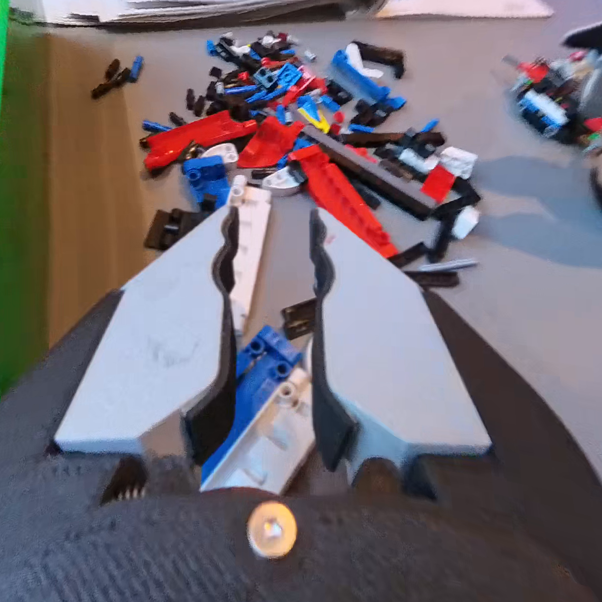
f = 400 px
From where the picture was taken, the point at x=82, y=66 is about 244 mm away.
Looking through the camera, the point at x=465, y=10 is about 396 mm away.
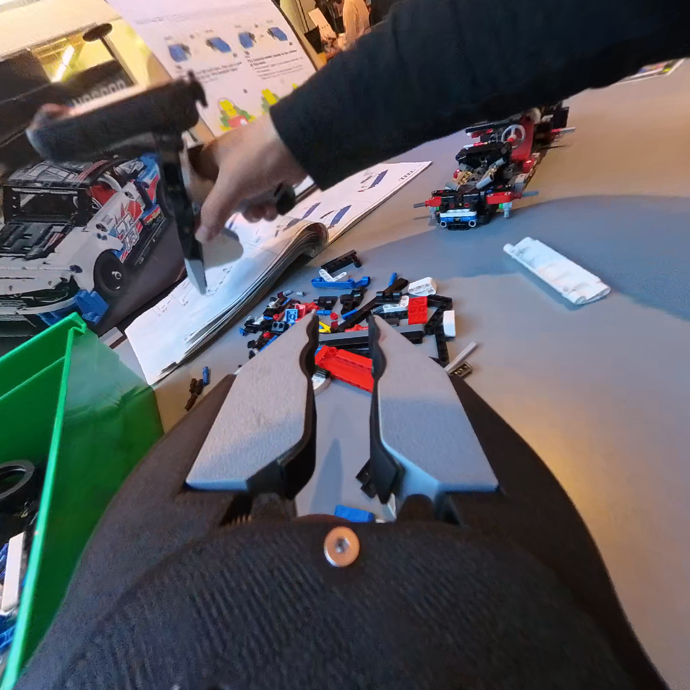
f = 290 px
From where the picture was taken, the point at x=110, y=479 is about 159 mm away.
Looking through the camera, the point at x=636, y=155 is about 306 mm away.
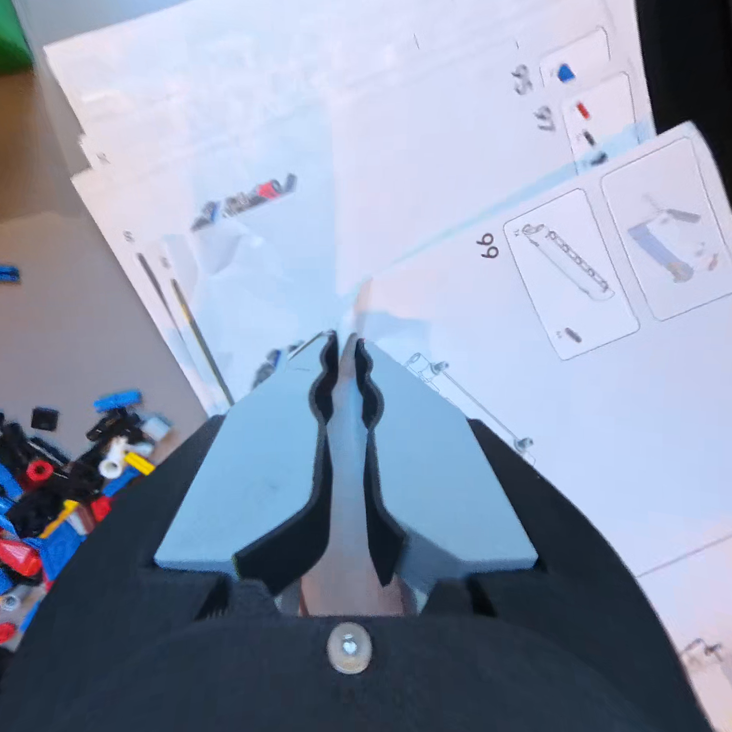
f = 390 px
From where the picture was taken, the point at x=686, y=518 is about 153 mm away.
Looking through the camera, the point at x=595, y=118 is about 153 mm away.
